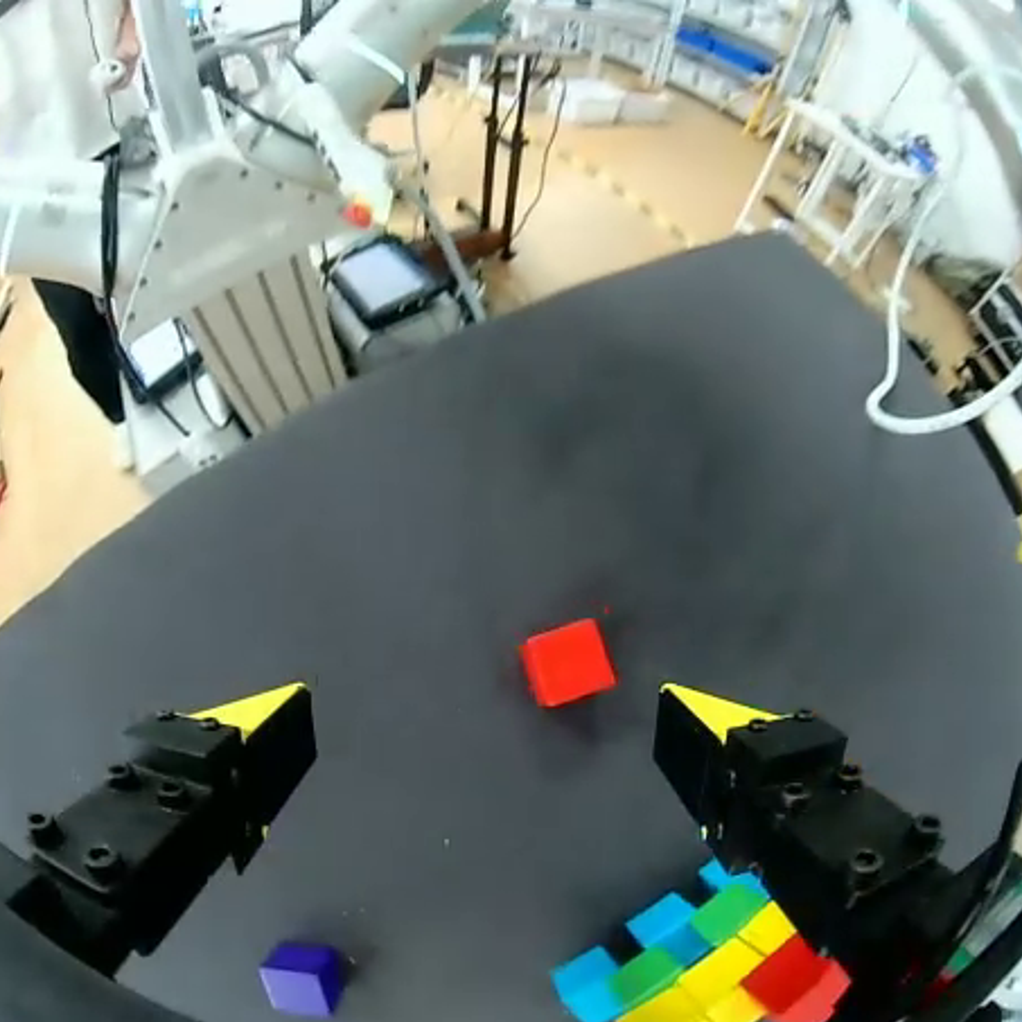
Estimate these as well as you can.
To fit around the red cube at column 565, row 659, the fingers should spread 3.4 cm.
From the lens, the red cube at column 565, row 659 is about 19.0 cm away.
